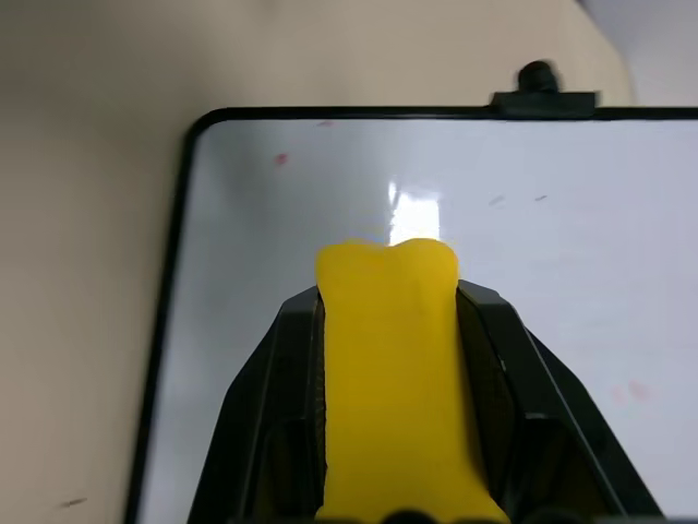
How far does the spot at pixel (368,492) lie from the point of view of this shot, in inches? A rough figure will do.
3in

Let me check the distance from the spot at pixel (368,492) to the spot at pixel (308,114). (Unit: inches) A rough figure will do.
4in

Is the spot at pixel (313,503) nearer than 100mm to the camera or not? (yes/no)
Yes

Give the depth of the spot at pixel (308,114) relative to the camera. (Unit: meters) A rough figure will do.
0.13m

